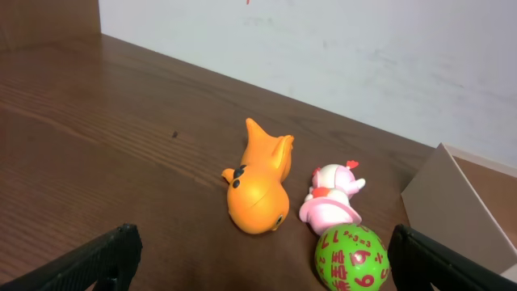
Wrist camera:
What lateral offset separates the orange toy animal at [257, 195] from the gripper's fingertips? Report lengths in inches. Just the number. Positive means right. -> -0.1
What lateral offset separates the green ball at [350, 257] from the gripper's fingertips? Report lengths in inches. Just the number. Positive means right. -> 3.0
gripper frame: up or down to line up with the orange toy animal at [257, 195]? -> down
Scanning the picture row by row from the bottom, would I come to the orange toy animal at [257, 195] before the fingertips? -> no
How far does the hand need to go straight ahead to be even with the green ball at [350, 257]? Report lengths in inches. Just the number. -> 3.4
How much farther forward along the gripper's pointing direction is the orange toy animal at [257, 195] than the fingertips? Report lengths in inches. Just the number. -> 5.3
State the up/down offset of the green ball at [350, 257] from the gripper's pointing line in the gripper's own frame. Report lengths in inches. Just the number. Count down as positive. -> 4.3
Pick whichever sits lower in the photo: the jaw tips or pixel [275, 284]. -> pixel [275, 284]
